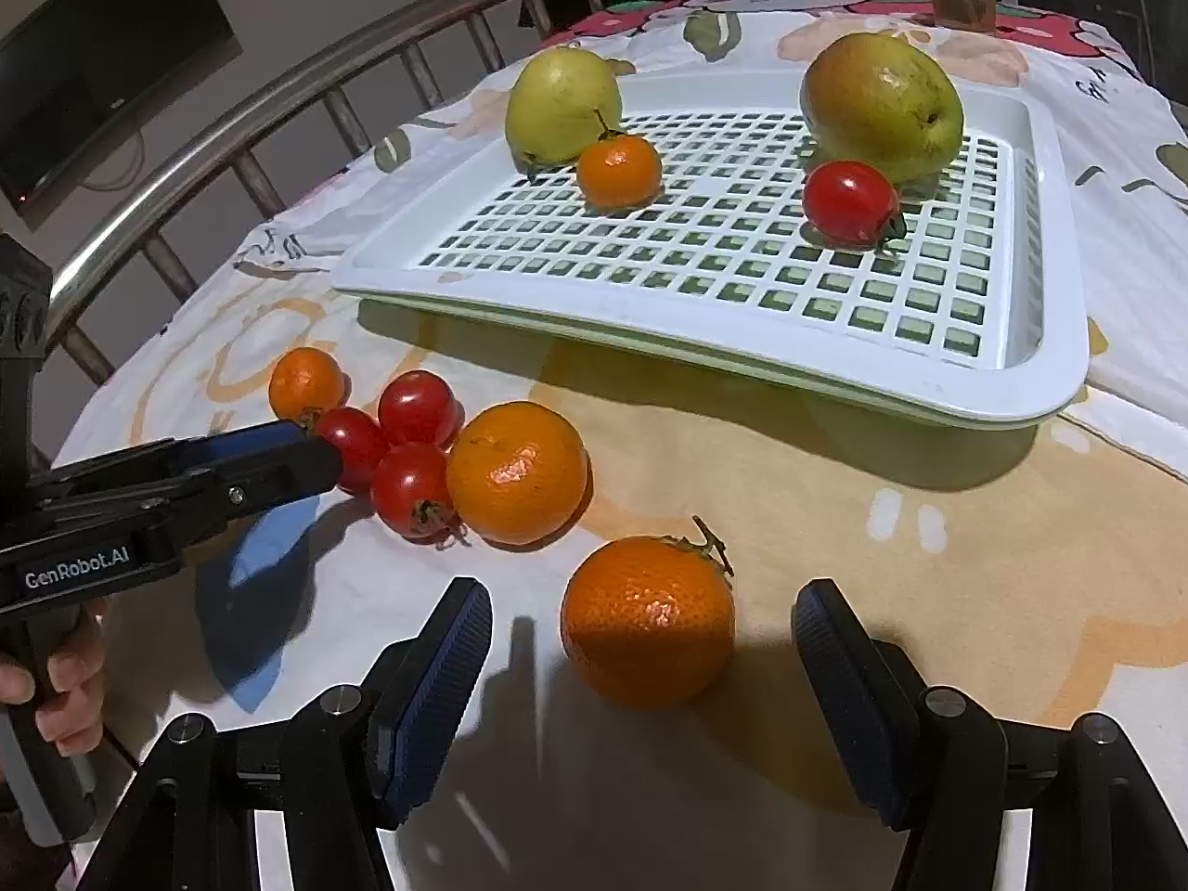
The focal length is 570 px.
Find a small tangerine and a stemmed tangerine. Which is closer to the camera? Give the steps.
Small tangerine: at (619, 171), depth ≈ 23.1 cm
Stemmed tangerine: at (649, 621), depth ≈ 10.9 cm
Comparison: 10.9 < 23.1
Closer: stemmed tangerine
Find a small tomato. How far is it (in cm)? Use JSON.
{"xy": [851, 203], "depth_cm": 17.4}
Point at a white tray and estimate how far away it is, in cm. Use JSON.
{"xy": [1041, 378], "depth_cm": 10.7}
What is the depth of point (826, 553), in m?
0.14
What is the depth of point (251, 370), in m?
0.27
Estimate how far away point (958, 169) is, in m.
0.21
